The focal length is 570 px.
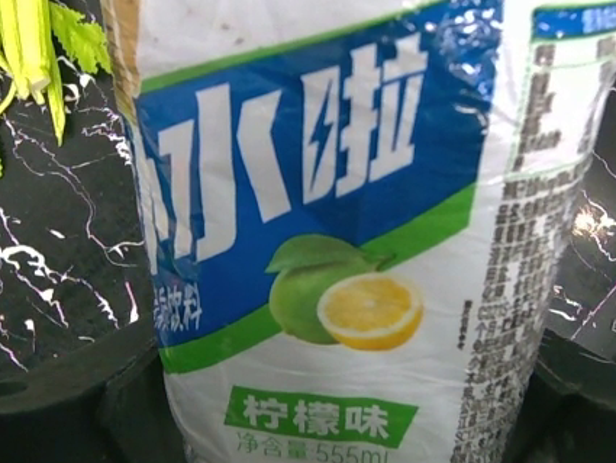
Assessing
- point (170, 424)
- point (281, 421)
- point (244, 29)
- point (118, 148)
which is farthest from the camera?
point (118, 148)

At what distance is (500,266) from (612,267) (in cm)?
36.6

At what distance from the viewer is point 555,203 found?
0.062 m

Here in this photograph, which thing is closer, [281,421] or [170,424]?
[281,421]

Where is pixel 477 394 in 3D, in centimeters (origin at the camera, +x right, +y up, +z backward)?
(2.3, -2.2, -7.4)

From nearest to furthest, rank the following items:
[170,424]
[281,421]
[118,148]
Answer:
[281,421], [170,424], [118,148]

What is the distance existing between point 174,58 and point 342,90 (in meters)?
0.019

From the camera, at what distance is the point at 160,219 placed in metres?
0.070

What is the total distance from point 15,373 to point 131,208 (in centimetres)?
12.5

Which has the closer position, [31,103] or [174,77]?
[174,77]

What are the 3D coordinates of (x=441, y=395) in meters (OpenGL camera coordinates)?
(0.018, -0.021, -0.074)

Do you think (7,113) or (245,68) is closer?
(245,68)

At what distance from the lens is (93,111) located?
1.295 feet

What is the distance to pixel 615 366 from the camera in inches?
3.26

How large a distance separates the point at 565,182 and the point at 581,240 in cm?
35.8

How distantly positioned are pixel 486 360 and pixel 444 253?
0.060ft

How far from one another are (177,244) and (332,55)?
0.098 feet

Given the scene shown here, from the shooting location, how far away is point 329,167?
0.061m

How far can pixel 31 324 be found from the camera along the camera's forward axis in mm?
373

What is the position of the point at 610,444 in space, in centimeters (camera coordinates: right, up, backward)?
(3.4, -2.4, -6.1)

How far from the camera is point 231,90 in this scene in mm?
60

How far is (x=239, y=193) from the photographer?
0.064 m

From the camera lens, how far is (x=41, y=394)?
7.3 cm
